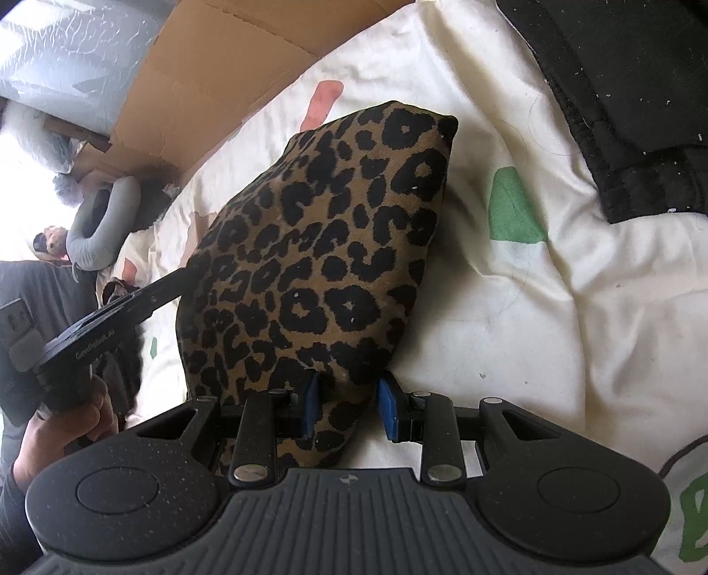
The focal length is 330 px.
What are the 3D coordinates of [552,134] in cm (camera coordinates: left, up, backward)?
(-10.0, 8.4, -12.8)

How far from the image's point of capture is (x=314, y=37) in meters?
0.306

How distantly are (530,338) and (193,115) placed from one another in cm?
62.8

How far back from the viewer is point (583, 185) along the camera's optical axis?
12.0cm

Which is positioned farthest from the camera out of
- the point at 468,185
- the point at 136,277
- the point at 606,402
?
the point at 136,277

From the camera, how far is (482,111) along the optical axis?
149 millimetres

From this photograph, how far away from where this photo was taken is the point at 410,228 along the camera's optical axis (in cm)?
12.7

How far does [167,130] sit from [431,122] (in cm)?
64.6

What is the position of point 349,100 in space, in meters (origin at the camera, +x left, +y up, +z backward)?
(0.003, 0.181, -0.260)

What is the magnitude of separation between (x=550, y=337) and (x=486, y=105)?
0.433 ft

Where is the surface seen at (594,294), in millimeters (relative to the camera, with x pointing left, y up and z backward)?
(-99, 3, -110)

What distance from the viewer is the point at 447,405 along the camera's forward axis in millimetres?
87

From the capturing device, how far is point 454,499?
49mm

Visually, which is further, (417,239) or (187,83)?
(187,83)

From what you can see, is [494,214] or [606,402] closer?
[606,402]

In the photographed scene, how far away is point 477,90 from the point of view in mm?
158

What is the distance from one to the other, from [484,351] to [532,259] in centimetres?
4.6

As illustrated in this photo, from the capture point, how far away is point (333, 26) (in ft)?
0.943

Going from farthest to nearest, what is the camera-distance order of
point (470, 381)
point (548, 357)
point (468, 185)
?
point (468, 185), point (470, 381), point (548, 357)

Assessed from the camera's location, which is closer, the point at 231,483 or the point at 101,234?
the point at 231,483

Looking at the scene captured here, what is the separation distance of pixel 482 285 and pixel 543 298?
31mm

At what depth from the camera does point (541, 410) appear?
0.105m

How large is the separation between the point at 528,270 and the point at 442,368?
0.195 feet
